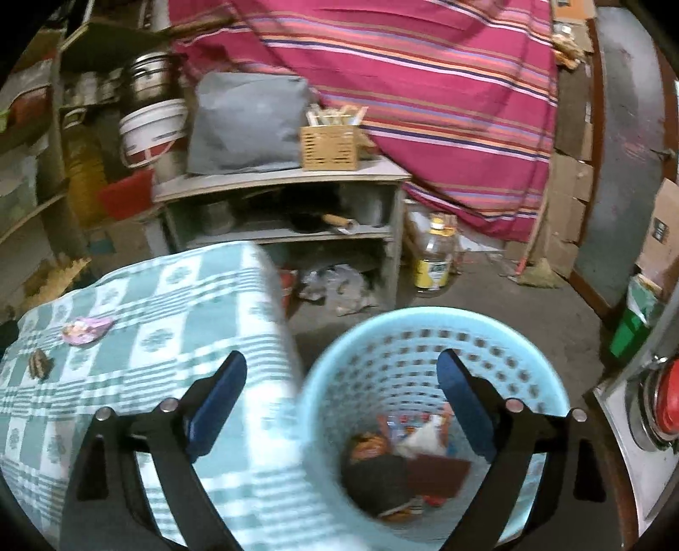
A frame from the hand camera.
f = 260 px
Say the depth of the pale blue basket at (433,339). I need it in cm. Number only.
28.8
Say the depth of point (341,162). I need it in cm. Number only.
66.6
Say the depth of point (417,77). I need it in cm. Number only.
76.7
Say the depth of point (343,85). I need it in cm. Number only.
78.0
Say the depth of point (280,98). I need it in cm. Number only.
60.4
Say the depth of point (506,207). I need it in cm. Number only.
111.0
